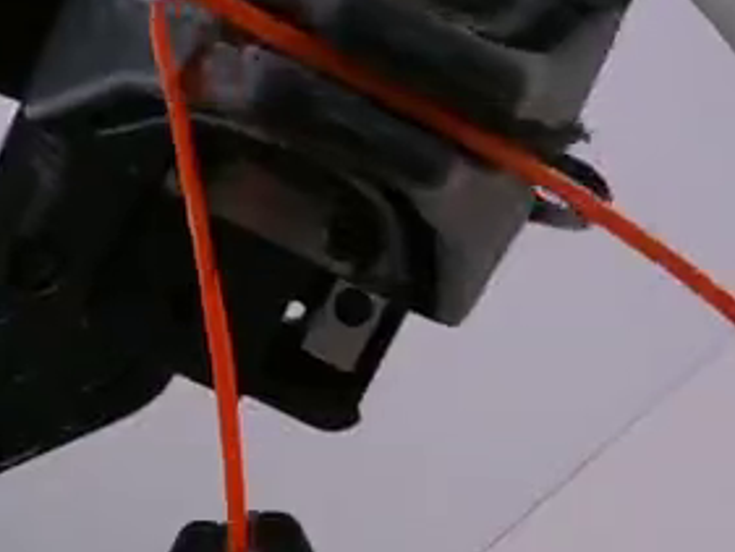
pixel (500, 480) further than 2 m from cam No
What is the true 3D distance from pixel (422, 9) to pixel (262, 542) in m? 0.045
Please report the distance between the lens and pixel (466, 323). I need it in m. 0.838
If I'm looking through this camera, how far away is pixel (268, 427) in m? 0.828
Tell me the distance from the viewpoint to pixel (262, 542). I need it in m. 0.086
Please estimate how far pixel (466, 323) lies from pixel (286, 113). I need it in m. 0.772
